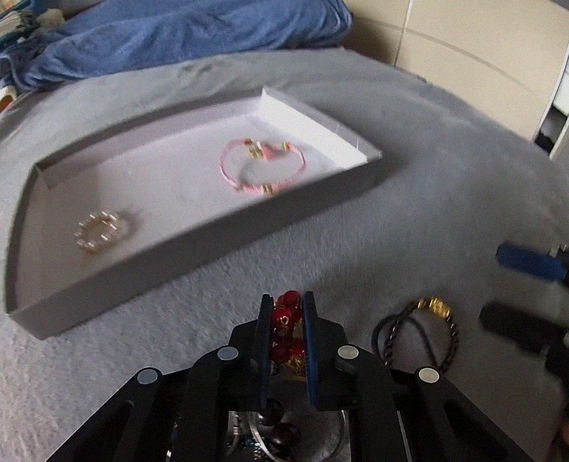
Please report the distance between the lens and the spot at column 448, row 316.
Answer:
14.2 cm.
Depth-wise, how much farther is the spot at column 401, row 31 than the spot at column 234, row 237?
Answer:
91.3 cm.
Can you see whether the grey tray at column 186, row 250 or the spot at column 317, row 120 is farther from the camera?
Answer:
The spot at column 317, row 120.
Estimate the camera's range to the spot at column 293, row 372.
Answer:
11.3 cm.
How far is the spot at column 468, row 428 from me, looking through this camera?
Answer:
4.0 cm.
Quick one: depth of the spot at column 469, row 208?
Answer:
22.8 cm.
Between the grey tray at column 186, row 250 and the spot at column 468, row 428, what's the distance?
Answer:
14.6 cm.
